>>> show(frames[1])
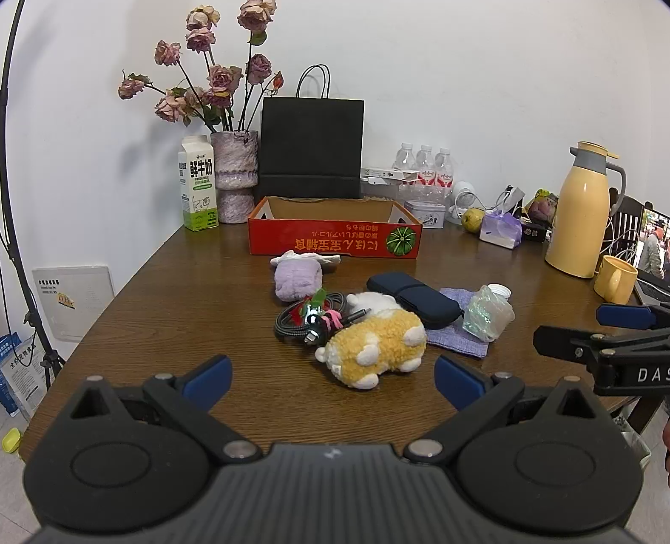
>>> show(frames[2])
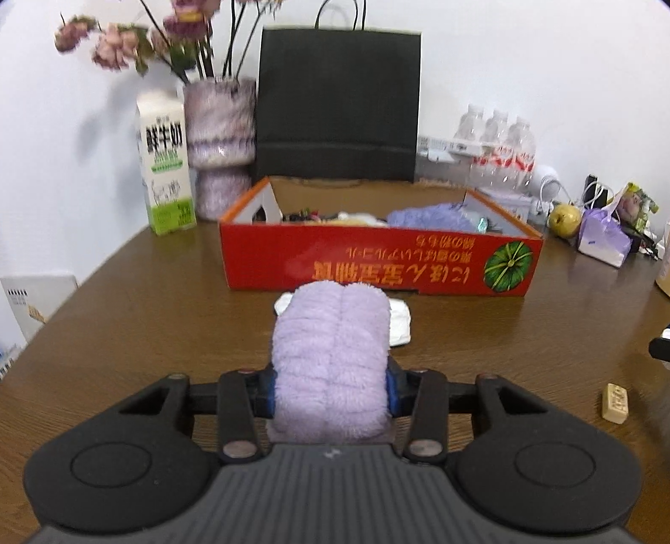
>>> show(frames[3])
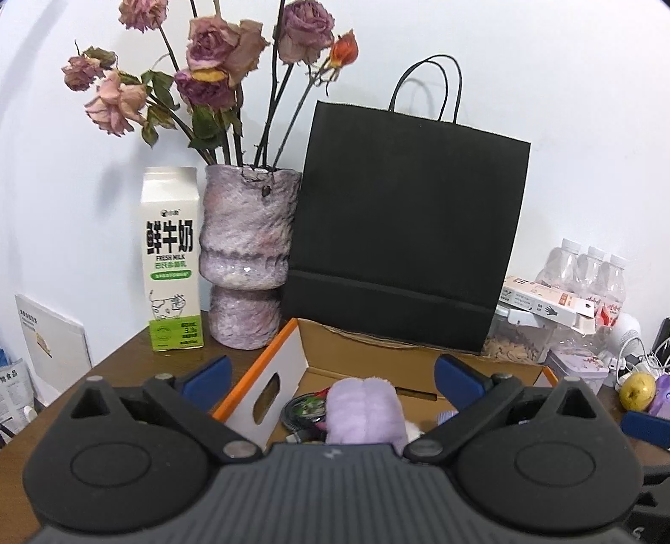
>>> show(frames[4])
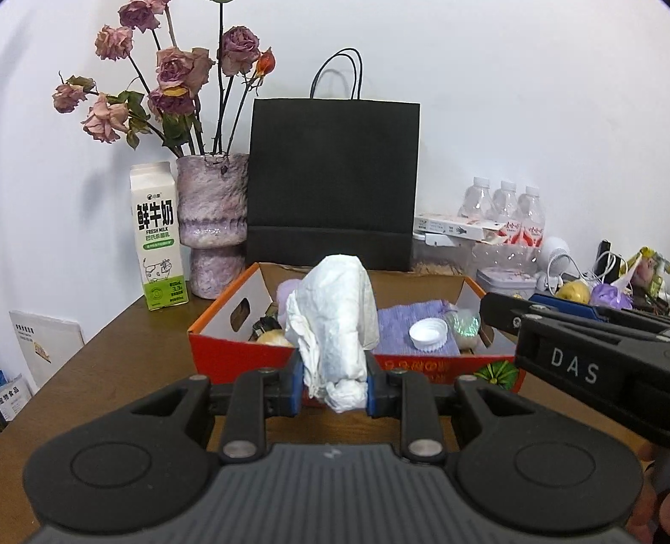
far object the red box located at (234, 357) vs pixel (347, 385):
The red box located at (234, 357).
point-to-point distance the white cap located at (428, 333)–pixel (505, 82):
0.543 m.
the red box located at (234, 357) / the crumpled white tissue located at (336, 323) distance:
0.178 m.
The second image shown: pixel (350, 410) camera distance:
0.100 m.
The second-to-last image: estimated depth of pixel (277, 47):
0.245 m.
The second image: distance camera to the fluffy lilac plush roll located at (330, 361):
0.111 m.
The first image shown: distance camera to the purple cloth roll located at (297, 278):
0.401 m.
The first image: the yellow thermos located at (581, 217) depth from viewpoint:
0.542 m.
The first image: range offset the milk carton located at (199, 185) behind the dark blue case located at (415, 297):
0.292 m.
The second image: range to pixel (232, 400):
0.080 m.
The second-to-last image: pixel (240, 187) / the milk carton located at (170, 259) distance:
0.120 m.
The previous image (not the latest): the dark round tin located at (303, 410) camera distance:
0.265 m.
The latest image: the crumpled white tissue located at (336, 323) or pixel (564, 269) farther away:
Pixel (564, 269).
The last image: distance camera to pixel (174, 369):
0.318 m.
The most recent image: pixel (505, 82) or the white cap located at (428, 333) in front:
The white cap located at (428, 333).
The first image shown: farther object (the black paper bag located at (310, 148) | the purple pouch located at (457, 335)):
The black paper bag.
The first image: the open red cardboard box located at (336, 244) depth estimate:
0.587 m.
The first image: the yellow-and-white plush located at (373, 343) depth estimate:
0.276 m.
